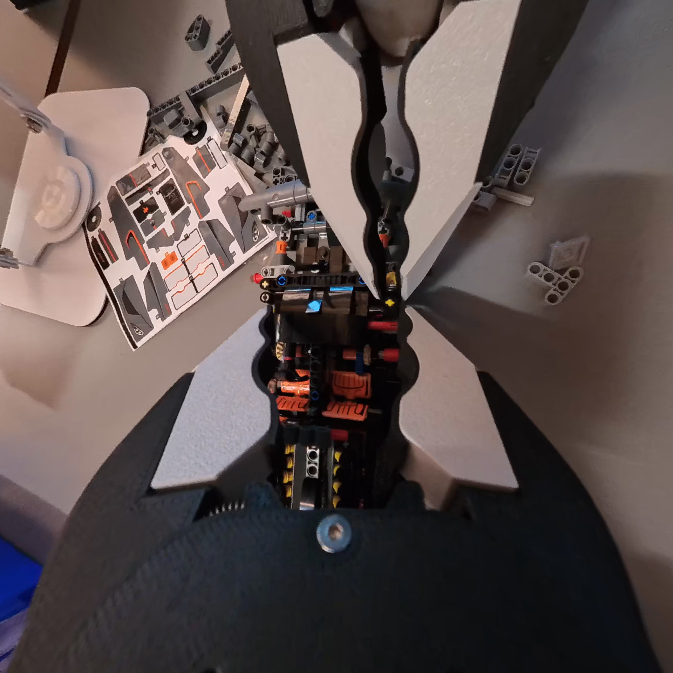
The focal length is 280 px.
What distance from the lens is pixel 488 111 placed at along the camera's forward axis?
7.9cm

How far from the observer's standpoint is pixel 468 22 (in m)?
0.07

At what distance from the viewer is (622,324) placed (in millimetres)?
146

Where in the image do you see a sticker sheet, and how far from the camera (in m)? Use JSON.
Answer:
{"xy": [175, 240], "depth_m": 0.236}

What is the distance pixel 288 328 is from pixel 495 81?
0.12 m

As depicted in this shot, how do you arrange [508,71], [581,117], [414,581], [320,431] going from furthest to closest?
[581,117] → [320,431] → [508,71] → [414,581]

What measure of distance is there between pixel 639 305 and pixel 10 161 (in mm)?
573

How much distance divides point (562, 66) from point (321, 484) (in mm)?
267

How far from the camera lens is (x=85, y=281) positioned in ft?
0.85

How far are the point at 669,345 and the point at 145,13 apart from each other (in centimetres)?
48.3

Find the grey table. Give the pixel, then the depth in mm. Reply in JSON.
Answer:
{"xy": [546, 400], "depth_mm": 153}

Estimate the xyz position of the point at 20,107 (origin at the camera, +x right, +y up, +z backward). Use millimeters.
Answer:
(-285, 207, -255)

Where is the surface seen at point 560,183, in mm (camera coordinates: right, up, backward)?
(126, 86, -158)

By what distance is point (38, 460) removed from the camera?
0.862 ft

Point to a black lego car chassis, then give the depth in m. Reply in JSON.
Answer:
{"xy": [327, 327], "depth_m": 0.147}

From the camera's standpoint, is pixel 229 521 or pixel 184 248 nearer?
pixel 229 521

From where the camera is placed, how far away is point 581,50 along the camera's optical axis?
16.0 cm

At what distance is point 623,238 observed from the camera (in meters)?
0.15

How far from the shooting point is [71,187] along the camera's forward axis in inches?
10.35

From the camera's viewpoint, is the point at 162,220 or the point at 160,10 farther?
the point at 160,10
